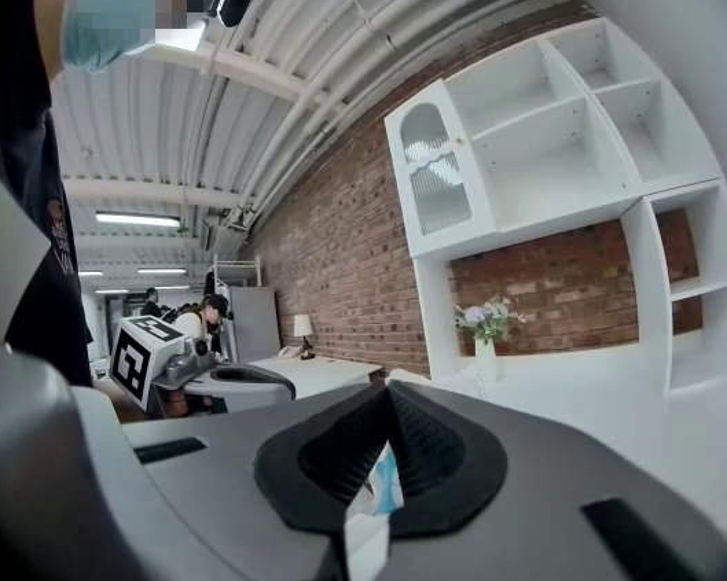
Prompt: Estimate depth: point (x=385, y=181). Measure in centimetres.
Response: Depth: 118.2 centimetres.

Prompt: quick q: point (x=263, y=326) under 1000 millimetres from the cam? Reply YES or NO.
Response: NO

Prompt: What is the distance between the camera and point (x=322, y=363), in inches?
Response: Around 61.1 inches.

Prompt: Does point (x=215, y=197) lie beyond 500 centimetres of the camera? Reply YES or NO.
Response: NO

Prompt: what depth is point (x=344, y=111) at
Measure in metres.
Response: 1.222 metres, roughly.

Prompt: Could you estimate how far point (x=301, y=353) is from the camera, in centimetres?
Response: Around 191.4 centimetres.

